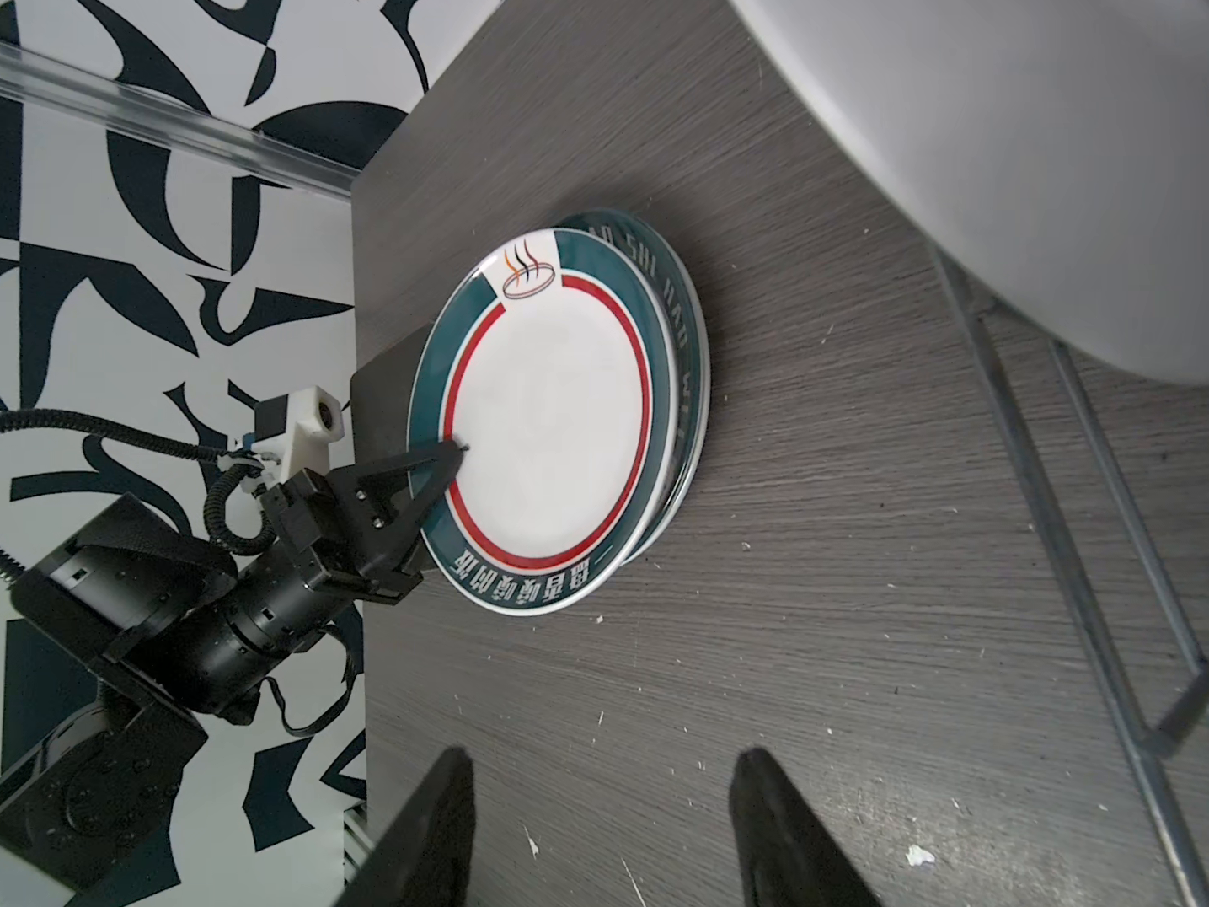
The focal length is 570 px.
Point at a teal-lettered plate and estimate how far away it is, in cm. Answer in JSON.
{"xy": [544, 380], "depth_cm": 35.4}
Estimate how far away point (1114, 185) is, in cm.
8.3
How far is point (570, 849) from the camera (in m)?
0.375
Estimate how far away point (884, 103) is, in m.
0.077
